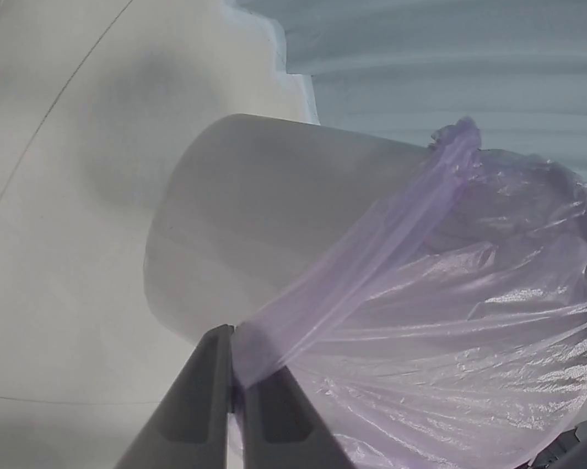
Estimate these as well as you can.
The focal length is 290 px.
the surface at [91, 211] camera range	30.6 centimeters
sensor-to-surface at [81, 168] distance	28.2 centimeters
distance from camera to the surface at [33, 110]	21.2 centimeters
